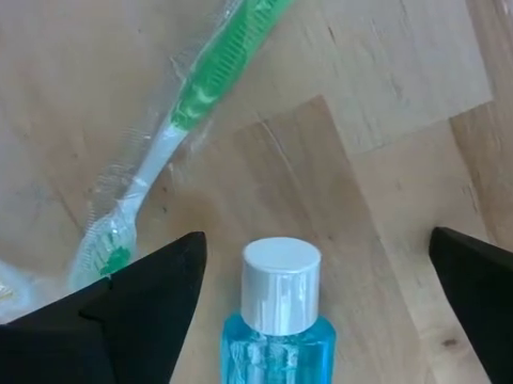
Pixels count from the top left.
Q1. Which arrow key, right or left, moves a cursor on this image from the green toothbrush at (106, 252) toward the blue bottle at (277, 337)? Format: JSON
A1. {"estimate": "right"}

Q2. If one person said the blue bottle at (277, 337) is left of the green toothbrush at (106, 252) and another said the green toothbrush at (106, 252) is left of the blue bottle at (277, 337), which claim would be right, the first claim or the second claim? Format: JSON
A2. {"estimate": "the second claim"}

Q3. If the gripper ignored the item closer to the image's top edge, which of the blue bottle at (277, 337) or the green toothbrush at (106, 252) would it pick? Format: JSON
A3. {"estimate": "the blue bottle"}

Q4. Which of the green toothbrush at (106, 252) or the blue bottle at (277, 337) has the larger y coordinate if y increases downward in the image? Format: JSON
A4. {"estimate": "the blue bottle"}

